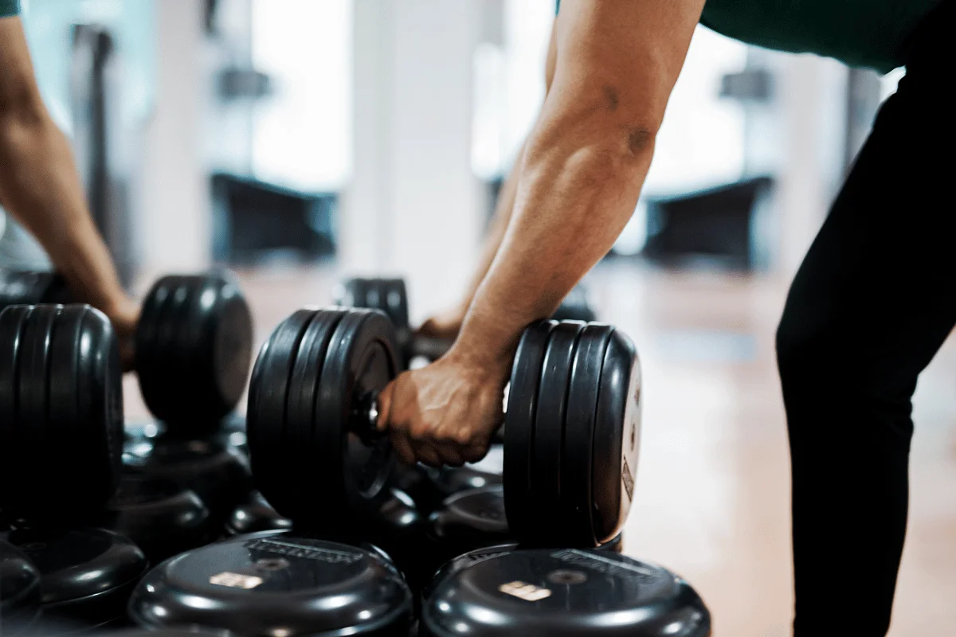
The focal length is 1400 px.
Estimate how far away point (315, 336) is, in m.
1.274
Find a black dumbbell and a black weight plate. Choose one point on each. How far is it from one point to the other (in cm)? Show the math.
Black dumbbell: at (539, 426), depth ≈ 119.5 cm
Black weight plate: at (523, 426), depth ≈ 120.0 cm
Gap across the image ≈ 1.4 cm
Depth gap = 120.0 − 119.5 = 0.5 cm
Distance = √(gap across the image² + depth gap²) = √(1.4² + 0.5²) = 1.5 cm
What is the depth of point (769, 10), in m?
1.209
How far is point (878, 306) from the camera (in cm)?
117.9
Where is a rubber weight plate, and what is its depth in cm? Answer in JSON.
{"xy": [550, 434], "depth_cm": 118.9}
